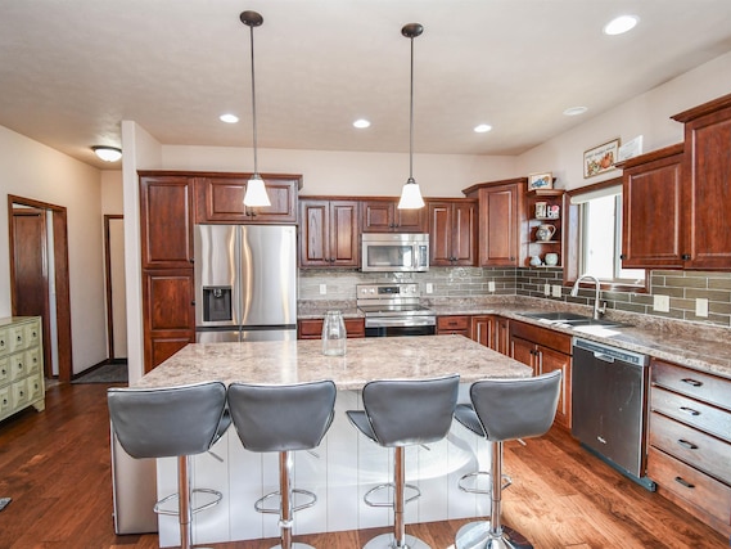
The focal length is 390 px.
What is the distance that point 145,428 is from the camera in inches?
54.4

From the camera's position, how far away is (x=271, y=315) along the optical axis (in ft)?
11.7

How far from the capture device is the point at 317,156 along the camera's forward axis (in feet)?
14.4

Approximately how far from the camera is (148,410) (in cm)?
137

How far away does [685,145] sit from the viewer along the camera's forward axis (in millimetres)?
2321

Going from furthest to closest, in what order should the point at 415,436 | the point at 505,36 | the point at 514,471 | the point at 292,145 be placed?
the point at 292,145 > the point at 514,471 > the point at 505,36 > the point at 415,436

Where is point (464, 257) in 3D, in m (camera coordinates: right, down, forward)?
(1.10, -0.19, 4.43)

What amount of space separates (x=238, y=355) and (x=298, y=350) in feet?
1.10

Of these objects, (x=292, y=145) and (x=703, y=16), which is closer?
(x=703, y=16)

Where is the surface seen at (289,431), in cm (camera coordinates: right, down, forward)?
(-28, 58, 145)

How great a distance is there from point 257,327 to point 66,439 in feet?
5.63

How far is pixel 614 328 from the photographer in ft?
9.77

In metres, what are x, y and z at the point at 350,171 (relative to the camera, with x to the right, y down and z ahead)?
(-0.18, -1.17, 4.48)

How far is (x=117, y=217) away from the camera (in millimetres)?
5178

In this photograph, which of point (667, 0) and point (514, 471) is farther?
point (514, 471)

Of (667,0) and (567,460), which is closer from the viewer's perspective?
(667,0)

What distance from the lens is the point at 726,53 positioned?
8.00ft

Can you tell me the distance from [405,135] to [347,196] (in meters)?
0.87

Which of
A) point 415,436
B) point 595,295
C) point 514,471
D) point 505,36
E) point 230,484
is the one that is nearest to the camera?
point 415,436

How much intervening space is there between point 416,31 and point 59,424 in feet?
13.6

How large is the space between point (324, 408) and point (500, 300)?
3.71m

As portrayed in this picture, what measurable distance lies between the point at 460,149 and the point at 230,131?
98.1 inches

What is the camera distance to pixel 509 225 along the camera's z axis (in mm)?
4128
